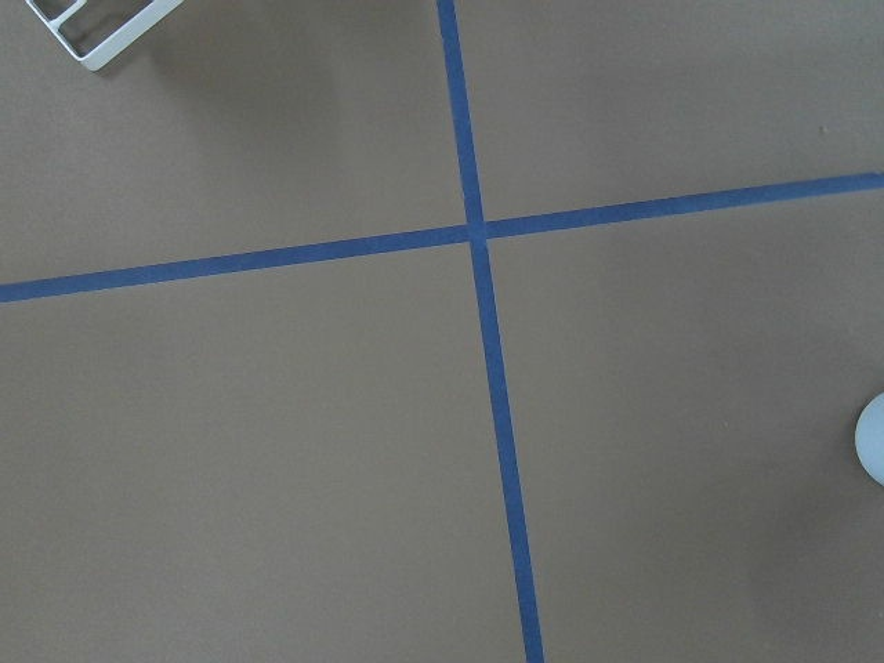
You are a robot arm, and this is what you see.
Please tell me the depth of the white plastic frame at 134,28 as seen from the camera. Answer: Approx. 14.2 inches.
